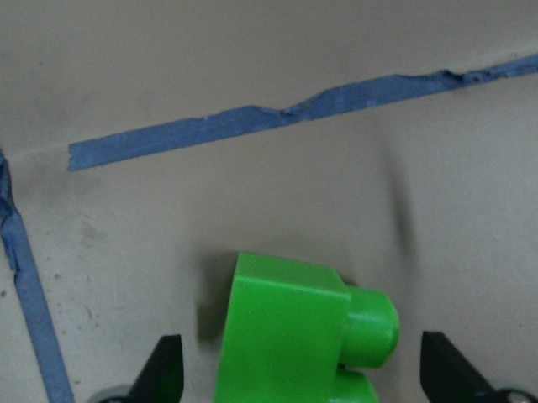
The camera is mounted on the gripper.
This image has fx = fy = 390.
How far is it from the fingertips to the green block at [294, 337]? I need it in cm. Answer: 4.2
